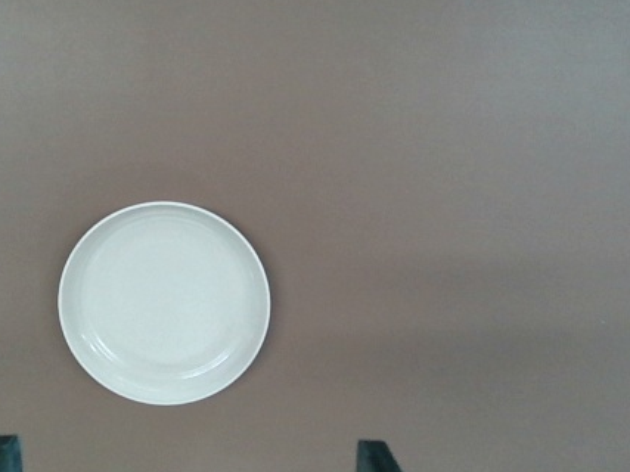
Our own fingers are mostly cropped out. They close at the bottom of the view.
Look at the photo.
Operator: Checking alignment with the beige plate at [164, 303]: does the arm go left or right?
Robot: left
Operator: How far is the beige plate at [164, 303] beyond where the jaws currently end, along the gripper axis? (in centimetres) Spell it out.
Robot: thirty-nine centimetres
